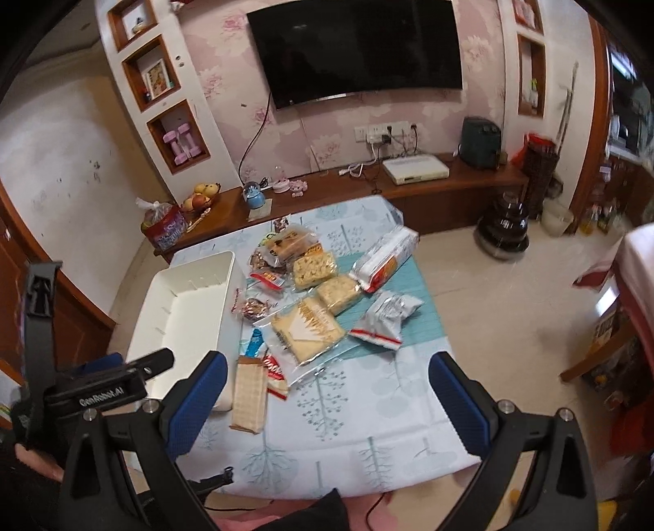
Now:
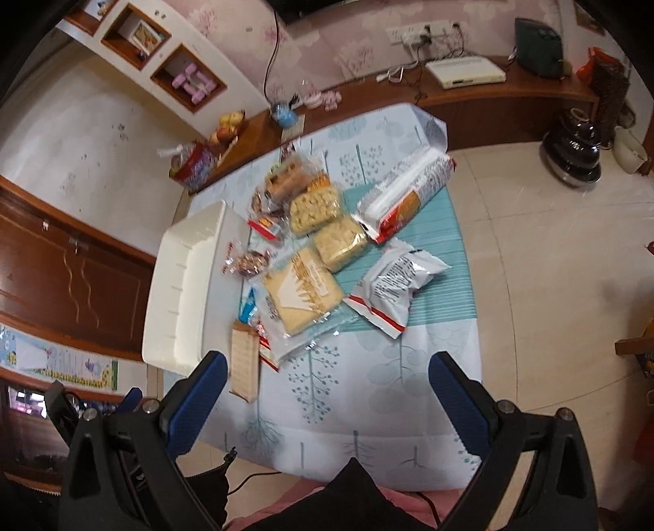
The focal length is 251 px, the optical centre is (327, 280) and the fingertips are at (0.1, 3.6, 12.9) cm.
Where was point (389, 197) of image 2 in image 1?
[377, 260]
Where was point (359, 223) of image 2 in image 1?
[353, 279]
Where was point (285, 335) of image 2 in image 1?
[294, 365]
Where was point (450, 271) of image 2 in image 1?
[423, 309]
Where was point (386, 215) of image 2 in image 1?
[376, 272]
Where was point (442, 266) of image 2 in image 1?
[421, 301]
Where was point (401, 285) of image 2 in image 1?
[395, 314]
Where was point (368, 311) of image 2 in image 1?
[370, 337]
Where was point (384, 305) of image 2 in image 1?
[385, 329]
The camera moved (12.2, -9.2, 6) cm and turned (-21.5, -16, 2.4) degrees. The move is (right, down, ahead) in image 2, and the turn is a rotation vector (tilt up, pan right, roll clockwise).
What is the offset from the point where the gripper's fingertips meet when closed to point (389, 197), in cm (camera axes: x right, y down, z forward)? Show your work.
In image 1: (377, 260)
Lens distortion: small
Without the rotation = (377, 260) rotated by (21.5, 16, -2.4) degrees = (465, 144)
Shift in x = 465 − 389 = 76 px
Pixels from centre = 465 − 327 = 138 px
Depth = (focal length × move right − pixels from centre × move ahead) / shift = (251 × 12.2 − 138 × 6) / 76 = (3062.2 − 828) / 76 = 2234.2 / 76 = 29.4 cm
Right of the camera ≈ 7.7 cm
Down from the camera ≈ -10.4 cm
Offset = (right, down, depth) − fingertips = (7.7, -10.4, 29.4) − (0.1, 3.6, 12.9) = (7.6, -14.0, 16.5) cm
Between the fingers? no
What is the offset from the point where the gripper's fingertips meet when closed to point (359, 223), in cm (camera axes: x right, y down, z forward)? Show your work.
In image 1: (353, 279)
Lens distortion: small
Without the rotation = (353, 279) rotated by (21.5, 16, -2.4) degrees = (432, 172)
Shift in x = 432 − 359 = 73 px
Pixels from centre = 432 − 327 = 105 px
Depth = (focal length × move right − pixels from centre × move ahead) / shift = (251 × 12.2 − 105 × 6) / 73 = (3062.2 − 630) / 73 = 2432.2 / 73 = 33.3 cm
Right of the camera ≈ 4.3 cm
Down from the camera ≈ -7.8 cm
Offset = (right, down, depth) − fingertips = (4.3, -7.8, 33.3) − (0.1, 3.6, 12.9) = (4.2, -11.4, 20.4) cm
Between the fingers? no
